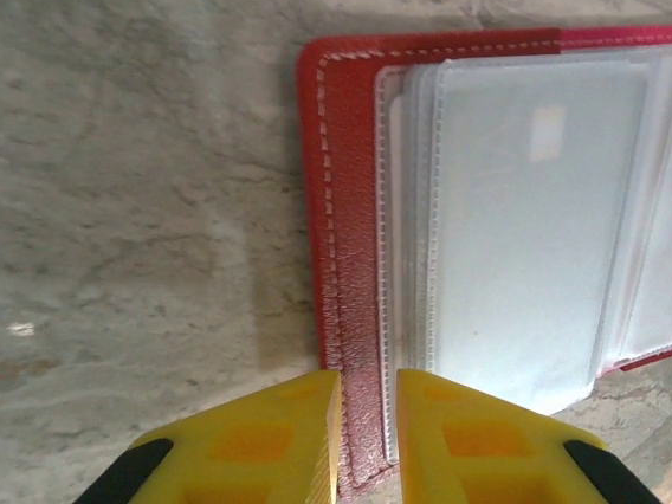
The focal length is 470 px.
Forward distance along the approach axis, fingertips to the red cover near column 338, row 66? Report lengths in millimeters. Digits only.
12
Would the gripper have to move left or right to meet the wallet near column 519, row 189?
right
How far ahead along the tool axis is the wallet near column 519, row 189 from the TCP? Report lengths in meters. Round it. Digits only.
0.02
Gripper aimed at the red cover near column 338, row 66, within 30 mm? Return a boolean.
false
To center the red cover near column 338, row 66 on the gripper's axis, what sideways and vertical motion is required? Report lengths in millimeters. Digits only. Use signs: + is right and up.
(-5, 61)
